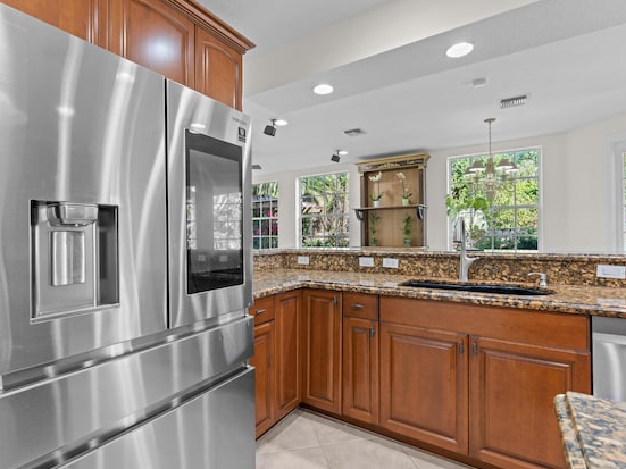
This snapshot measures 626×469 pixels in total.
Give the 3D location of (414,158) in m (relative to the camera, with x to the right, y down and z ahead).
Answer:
(1.63, -1.23, 5.80)

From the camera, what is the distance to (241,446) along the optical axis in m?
1.46

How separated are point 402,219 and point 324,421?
4.29 meters

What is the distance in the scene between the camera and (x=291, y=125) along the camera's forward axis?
4349mm

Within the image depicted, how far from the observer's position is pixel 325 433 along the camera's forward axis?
7.23 ft

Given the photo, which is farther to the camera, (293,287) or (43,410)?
(293,287)

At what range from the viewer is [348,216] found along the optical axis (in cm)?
693

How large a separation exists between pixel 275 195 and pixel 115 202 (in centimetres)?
688

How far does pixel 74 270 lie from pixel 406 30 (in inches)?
75.2

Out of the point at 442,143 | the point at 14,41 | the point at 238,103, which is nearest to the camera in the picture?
the point at 14,41

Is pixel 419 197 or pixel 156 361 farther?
pixel 419 197

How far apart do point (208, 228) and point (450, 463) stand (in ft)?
5.92

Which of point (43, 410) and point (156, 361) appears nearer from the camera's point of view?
point (43, 410)

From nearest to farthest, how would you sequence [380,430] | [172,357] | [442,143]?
1. [172,357]
2. [380,430]
3. [442,143]

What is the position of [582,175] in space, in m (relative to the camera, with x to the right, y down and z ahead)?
(3.48, -0.76, 4.71)

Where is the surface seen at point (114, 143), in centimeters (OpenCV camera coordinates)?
(-56, -26, 99)

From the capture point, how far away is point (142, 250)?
1065mm

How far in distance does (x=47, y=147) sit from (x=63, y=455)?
79 cm

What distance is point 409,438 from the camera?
2095mm

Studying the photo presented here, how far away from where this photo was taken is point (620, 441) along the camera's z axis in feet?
1.64

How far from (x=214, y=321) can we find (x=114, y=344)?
1.36ft

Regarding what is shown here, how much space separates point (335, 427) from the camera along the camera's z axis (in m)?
2.27

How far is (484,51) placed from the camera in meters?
1.99
